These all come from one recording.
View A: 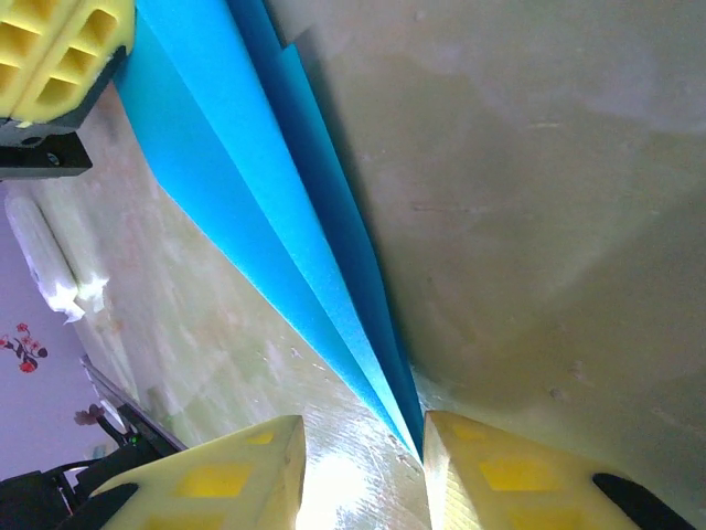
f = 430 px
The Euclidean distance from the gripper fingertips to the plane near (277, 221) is 5.2 cm.
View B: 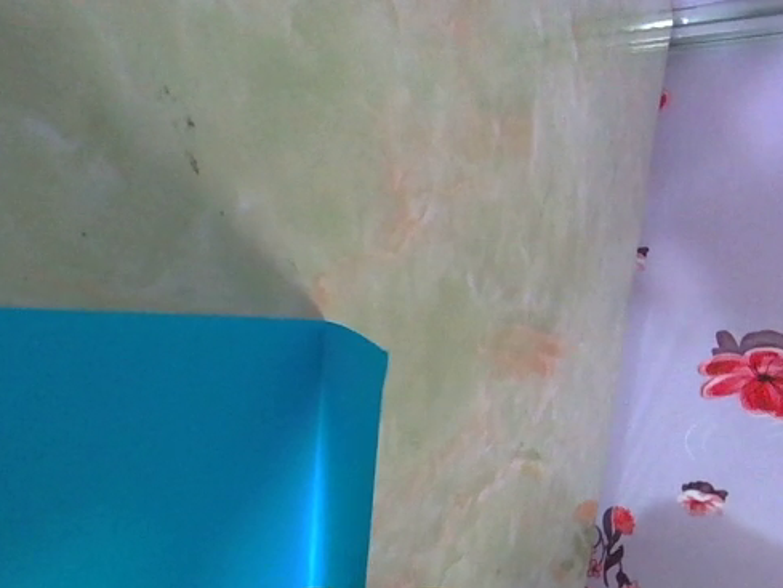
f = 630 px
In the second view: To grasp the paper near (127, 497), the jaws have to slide left.
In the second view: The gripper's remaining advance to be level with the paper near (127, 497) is 2.2 cm.
